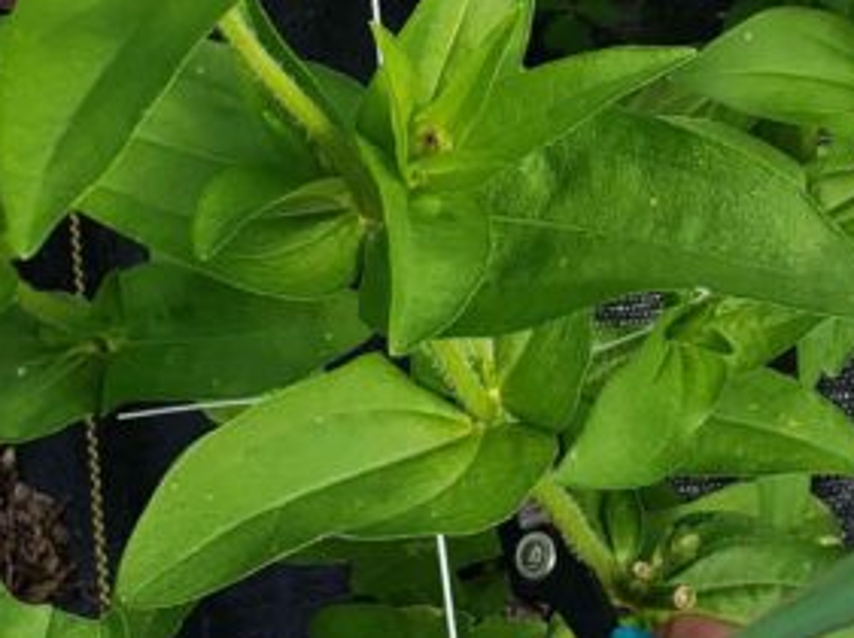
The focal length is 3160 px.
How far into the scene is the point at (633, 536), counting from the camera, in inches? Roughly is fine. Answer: 31
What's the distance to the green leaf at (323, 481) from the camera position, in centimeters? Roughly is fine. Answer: 62
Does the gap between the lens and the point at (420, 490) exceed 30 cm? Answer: yep
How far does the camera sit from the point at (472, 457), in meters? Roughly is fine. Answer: 0.65
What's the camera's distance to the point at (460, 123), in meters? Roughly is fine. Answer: 0.61
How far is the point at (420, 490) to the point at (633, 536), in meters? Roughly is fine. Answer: 0.15
